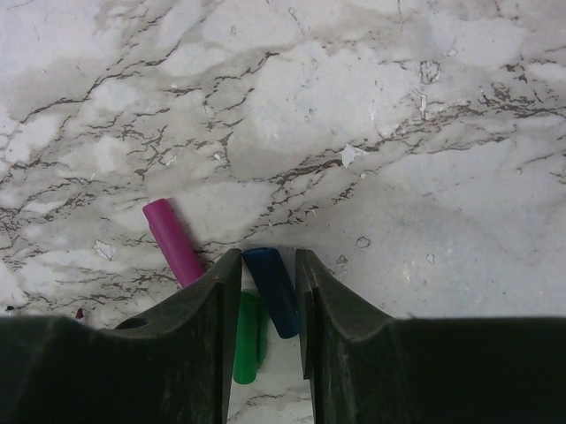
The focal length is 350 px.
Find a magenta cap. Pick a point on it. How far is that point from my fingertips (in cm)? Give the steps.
Where the fingertips would meet: pixel (268, 256), depth ≈ 14.9 cm
Magenta cap: pixel (165, 227), depth ≈ 14.9 cm
Ahead = object depth − fingertip depth = 14.9 − 14.9 = 0.0 cm
Right of the fingertips ≈ -4.4 cm
Down from the fingertips ≈ -1.2 cm
Total distance = √(ahead² + right² + down²) = √(0.0² + (-4.4)² + (-1.2)²) = 4.6 cm
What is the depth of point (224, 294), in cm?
10.2
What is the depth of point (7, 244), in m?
0.172
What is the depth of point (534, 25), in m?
0.125
